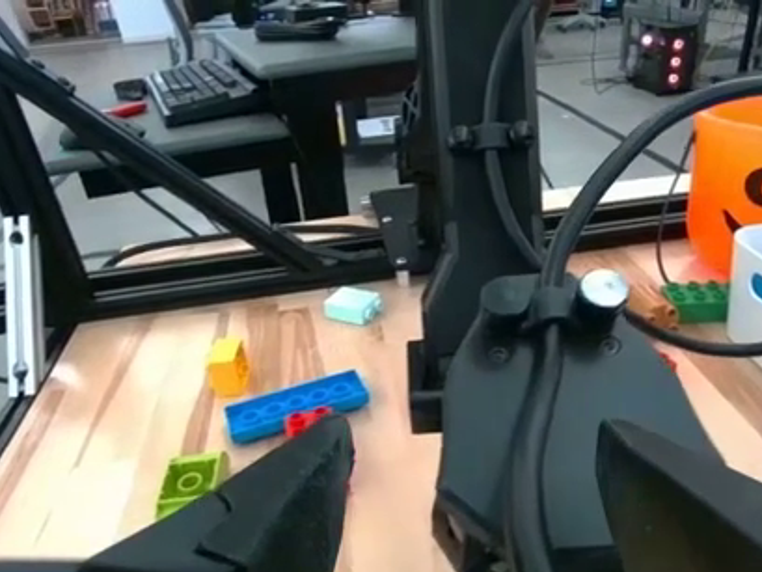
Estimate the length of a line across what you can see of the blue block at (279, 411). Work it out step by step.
Physical span ≈ 9.8 cm
Endpoints: (227, 427), (364, 386)
Span in the image = √((364 - 227)² + (427 - 386)²) = 143 px
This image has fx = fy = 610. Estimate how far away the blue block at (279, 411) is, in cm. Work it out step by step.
Depth = focal length × physical span / span in the image = 610 × 9.8 / 143 = 41.8 cm
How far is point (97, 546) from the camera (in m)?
0.34
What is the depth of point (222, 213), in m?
0.53
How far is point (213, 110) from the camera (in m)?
0.93
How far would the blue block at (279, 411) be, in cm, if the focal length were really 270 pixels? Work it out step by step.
Depth = focal length × physical span / span in the image = 270 × 9.8 / 143 = 18.5 cm
